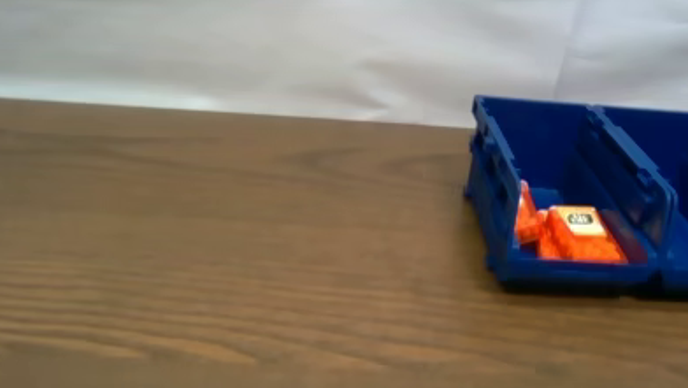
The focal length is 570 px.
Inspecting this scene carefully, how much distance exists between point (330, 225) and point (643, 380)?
0.236 meters

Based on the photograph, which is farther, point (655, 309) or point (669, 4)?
point (669, 4)

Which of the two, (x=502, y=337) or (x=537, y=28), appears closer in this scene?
(x=502, y=337)

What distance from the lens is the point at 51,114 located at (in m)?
0.579

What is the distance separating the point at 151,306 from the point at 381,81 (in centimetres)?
33.6

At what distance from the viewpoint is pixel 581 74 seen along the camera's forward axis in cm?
57.3

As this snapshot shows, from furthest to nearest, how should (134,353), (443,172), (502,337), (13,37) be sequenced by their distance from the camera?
(13,37), (443,172), (502,337), (134,353)

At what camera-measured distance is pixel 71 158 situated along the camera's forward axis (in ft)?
1.668

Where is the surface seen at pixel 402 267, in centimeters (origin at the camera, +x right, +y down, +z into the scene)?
(4.2, 5.3, 40.1)

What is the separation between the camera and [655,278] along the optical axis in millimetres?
367

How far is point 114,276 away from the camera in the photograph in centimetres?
37.5

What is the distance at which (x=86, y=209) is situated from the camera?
1.444 ft

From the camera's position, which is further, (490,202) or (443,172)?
(443,172)

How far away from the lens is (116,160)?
0.511 m

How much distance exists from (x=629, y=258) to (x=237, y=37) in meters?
0.402

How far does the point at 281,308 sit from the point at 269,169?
0.183 metres

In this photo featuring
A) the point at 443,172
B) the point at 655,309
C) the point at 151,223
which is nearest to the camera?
the point at 655,309

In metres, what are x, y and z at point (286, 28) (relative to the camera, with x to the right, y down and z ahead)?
(-0.054, -0.158, 0.561)

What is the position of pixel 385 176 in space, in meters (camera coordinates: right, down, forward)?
(0.038, -0.015, 0.516)

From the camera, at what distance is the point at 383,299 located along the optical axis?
371mm

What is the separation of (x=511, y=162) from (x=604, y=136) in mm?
104

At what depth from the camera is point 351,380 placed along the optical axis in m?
0.309

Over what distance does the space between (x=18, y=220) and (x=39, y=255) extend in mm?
52
